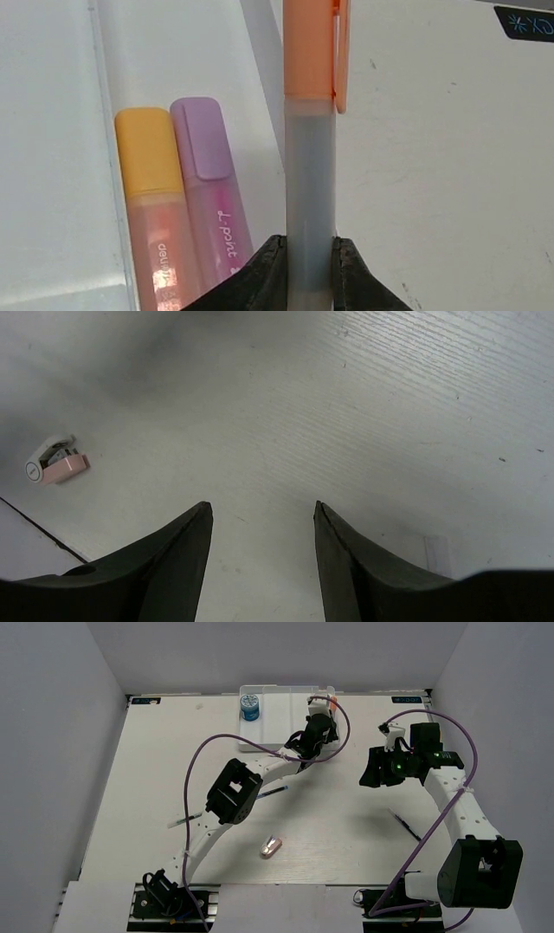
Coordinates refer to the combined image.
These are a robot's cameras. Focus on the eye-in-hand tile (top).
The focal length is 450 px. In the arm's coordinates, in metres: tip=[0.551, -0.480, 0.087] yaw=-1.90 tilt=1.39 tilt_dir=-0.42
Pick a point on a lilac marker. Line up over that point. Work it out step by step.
Lilac marker: pixel (211, 193)
Spot straight below the gripper: (311, 247)
Offset right in the picture ≈ -0.029 m
Offset up in the picture ≈ 0.036 m
Picture right, in the arm's axes = (cos(yaw), sin(yaw)) = (cos(-1.90), sin(-1.90)) = (-0.323, -0.946)
Picture up, in the arm's axes = (-sin(yaw), cos(yaw)) = (0.946, -0.323)
Move = offset right * picture right + offset up * picture up = -0.029 * (-0.323, -0.946) + 0.036 * (0.946, -0.323) = (0.043, 0.016) m
New position = tip + move = (0.551, -0.480) + (0.043, 0.016) = (0.594, -0.464) m
Distance to move = sqrt(0.043^2 + 0.016^2) = 0.046 m
Lined up before moving (within 0.02 m)? 0.046 >= 0.02, so no
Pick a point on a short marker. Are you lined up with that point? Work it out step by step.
Short marker: pixel (310, 136)
Spot straight below the gripper: (311, 247)
Offset right in the picture ≈ -0.016 m
Offset up in the picture ≈ 0.018 m
Picture right, in the arm's axes = (cos(yaw), sin(yaw)) = (cos(-1.90), sin(-1.90)) = (-0.323, -0.946)
Picture up, in the arm's axes = (-sin(yaw), cos(yaw)) = (0.946, -0.323)
Move = offset right * picture right + offset up * picture up = -0.016 * (-0.323, -0.946) + 0.018 * (0.946, -0.323) = (0.022, 0.009) m
New position = tip + move = (0.551, -0.480) + (0.022, 0.009) = (0.573, -0.471) m
Distance to move = sqrt(0.022^2 + 0.009^2) = 0.024 m
Lined up (within 0.02 m)? 0.024 >= 0.02, so no
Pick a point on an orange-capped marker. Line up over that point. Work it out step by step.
Orange-capped marker: pixel (153, 211)
Spot straight below the gripper: (311, 247)
Offset right in the picture ≈ -0.051 m
Offset up in the picture ≈ 0.023 m
Picture right, in the arm's axes = (cos(yaw), sin(yaw)) = (cos(-1.90), sin(-1.90)) = (-0.323, -0.946)
Picture up, in the arm's axes = (-sin(yaw), cos(yaw)) = (0.946, -0.323)
Move = offset right * picture right + offset up * picture up = -0.051 * (-0.323, -0.946) + 0.023 * (0.946, -0.323) = (0.038, 0.041) m
New position = tip + move = (0.551, -0.480) + (0.038, 0.041) = (0.589, -0.439) m
Distance to move = sqrt(0.038^2 + 0.041^2) = 0.056 m
Lined up before moving (within 0.02 m)? 0.056 >= 0.02, so no
